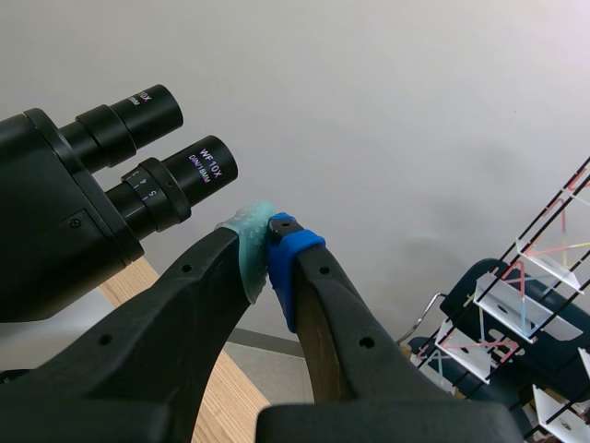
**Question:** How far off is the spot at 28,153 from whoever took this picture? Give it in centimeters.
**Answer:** 13.6 cm

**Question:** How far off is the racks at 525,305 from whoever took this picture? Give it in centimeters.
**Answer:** 81.3 cm

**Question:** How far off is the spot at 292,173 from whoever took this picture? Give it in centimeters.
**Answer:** 108.6 cm

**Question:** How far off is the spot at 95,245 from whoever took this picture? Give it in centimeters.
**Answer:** 14.9 cm

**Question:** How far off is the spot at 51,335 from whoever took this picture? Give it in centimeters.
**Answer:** 18.0 cm

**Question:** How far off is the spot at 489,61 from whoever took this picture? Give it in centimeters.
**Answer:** 92.8 cm

